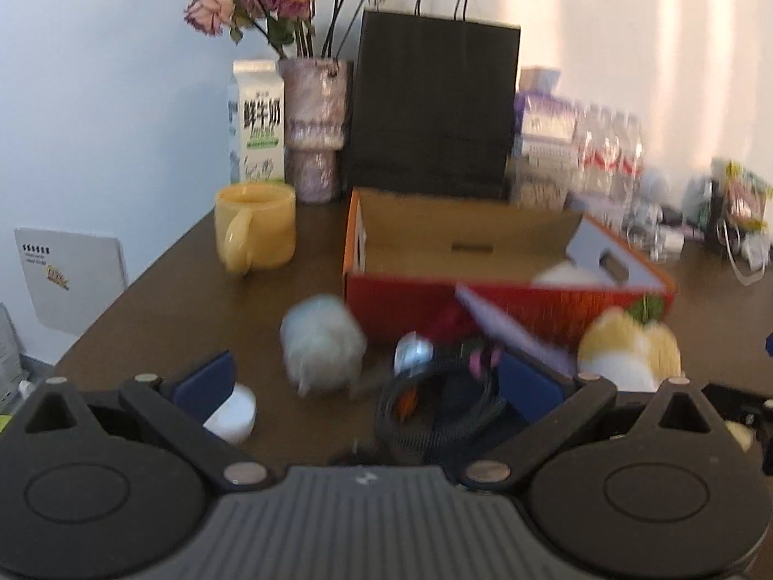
Q1. How far off is the red cardboard box from whoever took this picture? A rough figure will do.
A1. about 22 inches

Q2. How far from the red cardboard box at pixel (x=409, y=247) is the yellow mug at pixel (x=252, y=214)? A rough figure will do.
A2. about 9 inches

Q3. i need the depth for the yellow mug
A rough figure will do.
A3. about 17 inches

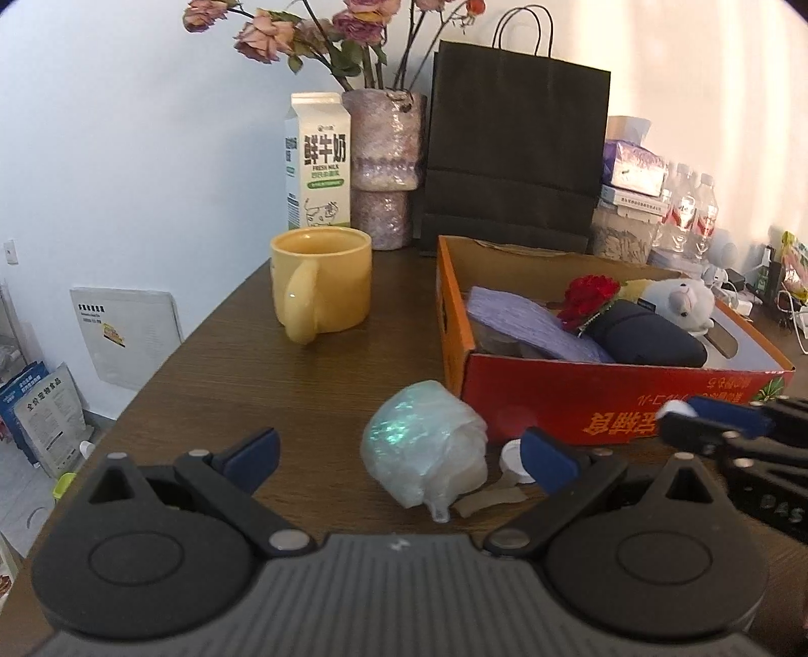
Q4. How far off is the box at pixel (x=582, y=402) from whoever took this picture? A rough figure will do.
A4. about 8 inches

Q5. How far from the milk carton at pixel (x=318, y=122) is the yellow mug at pixel (x=321, y=265)? A rough figure will do.
A5. about 10 inches

Q6. i need the depth for the yellow mug
A rough figure will do.
A6. about 12 inches

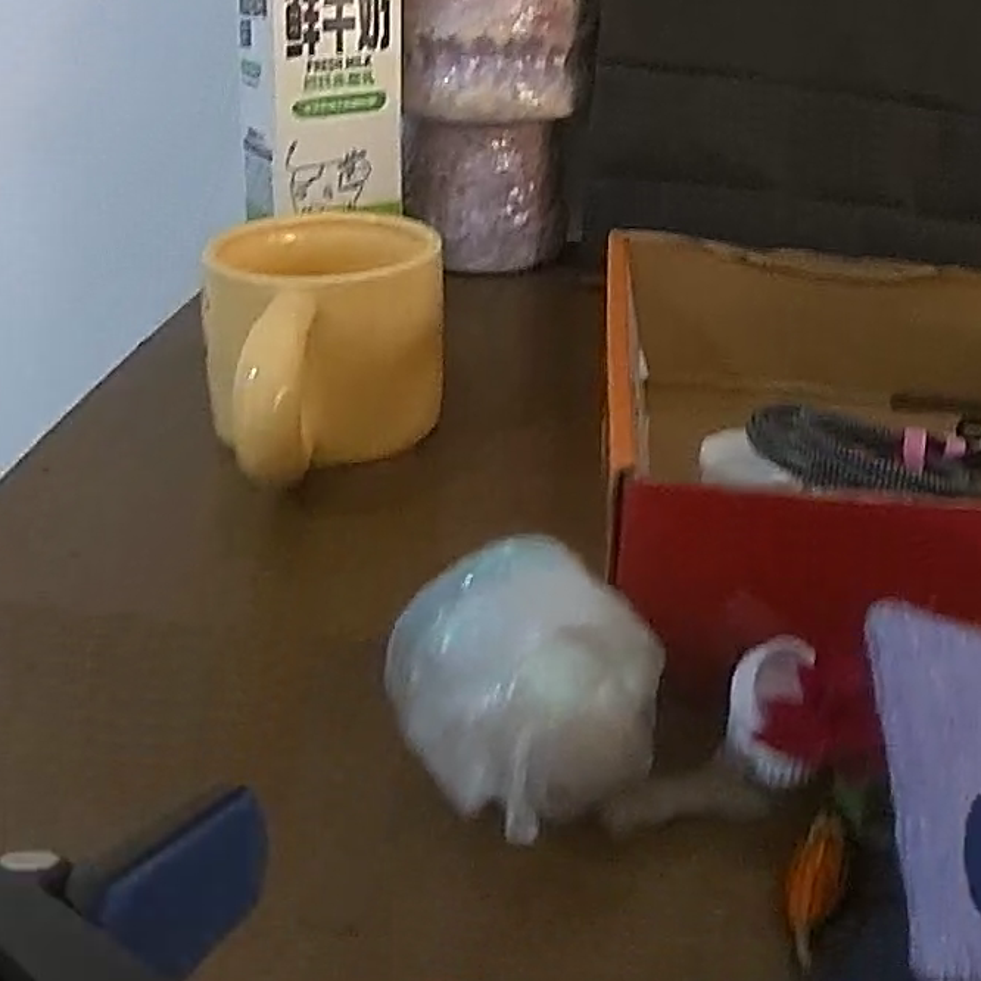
Q7. How far off is the yellow mug from whoever took this picture? A rough figure will do.
A7. about 15 inches

